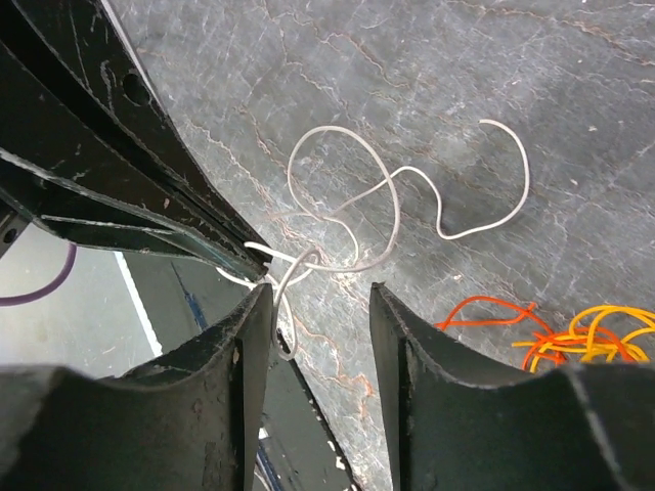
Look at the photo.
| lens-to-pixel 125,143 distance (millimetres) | 117 |
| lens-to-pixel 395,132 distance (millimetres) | 240 |
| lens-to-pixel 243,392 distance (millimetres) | 86 |
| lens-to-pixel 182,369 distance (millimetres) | 75 |
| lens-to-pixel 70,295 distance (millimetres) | 422 |
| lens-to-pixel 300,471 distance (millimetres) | 269 |
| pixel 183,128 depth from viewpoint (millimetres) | 339 |
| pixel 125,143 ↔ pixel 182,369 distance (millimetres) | 75 |
